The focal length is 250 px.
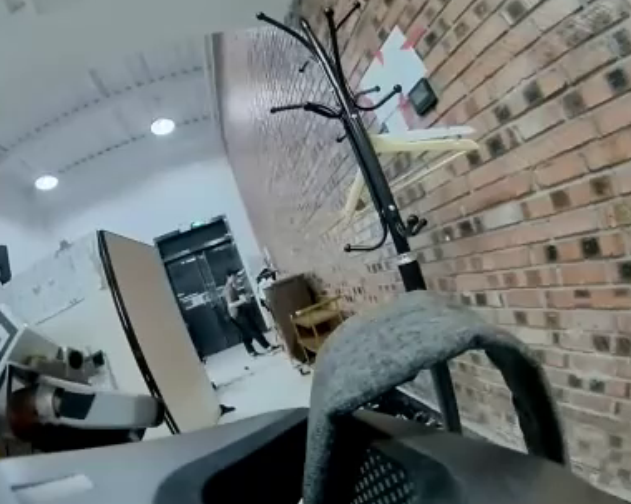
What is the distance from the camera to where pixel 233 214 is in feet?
19.73

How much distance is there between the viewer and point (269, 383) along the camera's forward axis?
2605 millimetres

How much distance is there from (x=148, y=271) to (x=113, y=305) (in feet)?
2.13

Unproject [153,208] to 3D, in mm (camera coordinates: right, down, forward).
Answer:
(-3903, -1145, 5552)

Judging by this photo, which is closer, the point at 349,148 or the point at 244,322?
the point at 349,148

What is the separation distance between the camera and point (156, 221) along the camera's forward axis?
5.53 m

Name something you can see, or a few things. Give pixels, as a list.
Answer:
- grey strap (410, 329)

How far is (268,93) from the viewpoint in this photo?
2.06 metres

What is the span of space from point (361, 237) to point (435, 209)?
0.59m

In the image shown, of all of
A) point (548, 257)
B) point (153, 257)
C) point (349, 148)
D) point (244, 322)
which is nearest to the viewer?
point (548, 257)

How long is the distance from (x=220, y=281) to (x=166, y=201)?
2.36m

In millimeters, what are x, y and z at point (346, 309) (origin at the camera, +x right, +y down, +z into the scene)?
(240, 445, 1908)

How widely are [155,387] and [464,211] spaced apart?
6.383 feet

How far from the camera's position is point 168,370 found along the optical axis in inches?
63.61

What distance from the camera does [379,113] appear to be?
0.92 m

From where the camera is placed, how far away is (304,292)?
8.484 ft

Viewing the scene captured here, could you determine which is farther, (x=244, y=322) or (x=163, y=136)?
(x=163, y=136)

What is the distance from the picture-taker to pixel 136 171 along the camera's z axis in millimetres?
5562
